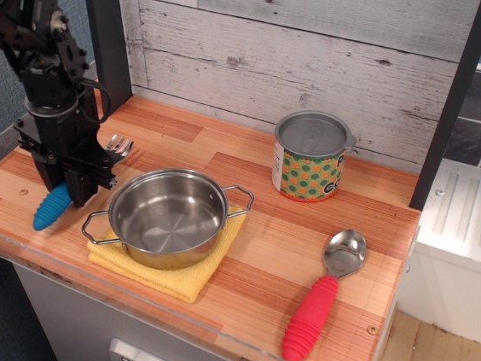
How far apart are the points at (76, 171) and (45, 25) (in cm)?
13.6
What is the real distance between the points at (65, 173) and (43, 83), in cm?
12.2
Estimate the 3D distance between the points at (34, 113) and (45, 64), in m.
0.039
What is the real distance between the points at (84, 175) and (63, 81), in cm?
8.6
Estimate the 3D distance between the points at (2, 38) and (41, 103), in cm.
7.0
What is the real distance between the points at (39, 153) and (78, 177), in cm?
4.5
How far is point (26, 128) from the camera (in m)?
0.449
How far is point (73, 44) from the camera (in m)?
0.377
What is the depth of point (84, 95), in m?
0.418
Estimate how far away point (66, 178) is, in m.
0.490
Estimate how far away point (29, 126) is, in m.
0.450
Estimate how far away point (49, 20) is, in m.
0.338
